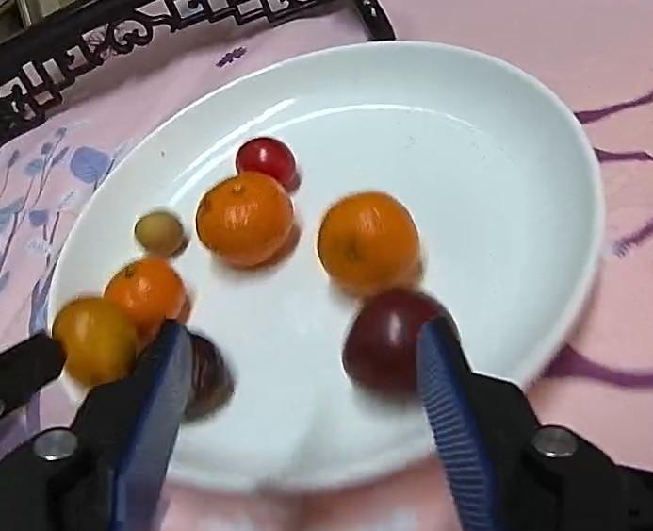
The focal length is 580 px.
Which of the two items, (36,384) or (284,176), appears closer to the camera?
(36,384)

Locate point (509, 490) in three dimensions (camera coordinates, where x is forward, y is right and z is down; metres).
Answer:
(0.075, 0.026, 0.033)

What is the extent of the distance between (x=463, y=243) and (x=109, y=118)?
1.054 ft

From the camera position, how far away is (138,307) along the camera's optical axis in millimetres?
242

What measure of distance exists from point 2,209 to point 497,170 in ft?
1.19

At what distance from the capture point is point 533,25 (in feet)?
1.13

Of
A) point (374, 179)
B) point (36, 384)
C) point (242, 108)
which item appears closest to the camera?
point (36, 384)

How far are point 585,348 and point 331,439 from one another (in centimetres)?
10.0

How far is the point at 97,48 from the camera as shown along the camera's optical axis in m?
0.43

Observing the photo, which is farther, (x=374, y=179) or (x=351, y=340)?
(x=374, y=179)

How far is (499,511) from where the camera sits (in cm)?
7.2

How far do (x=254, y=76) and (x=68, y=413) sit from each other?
0.721 ft

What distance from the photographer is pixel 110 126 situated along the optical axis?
0.42 m

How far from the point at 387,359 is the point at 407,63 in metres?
0.19

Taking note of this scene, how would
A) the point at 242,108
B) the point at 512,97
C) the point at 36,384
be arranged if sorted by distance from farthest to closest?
1. the point at 242,108
2. the point at 512,97
3. the point at 36,384

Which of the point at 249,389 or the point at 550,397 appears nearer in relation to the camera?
the point at 550,397

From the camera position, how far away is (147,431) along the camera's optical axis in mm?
88

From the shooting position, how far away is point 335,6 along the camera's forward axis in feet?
1.45

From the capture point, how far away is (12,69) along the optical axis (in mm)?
424

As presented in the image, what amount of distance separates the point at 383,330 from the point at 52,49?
1.284 ft

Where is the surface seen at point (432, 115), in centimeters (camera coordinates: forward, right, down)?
(29.8, 5.7, -7.9)

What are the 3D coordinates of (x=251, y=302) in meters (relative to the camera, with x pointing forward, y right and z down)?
(0.262, -0.034, 0.017)

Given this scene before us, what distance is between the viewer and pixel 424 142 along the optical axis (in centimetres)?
29.2
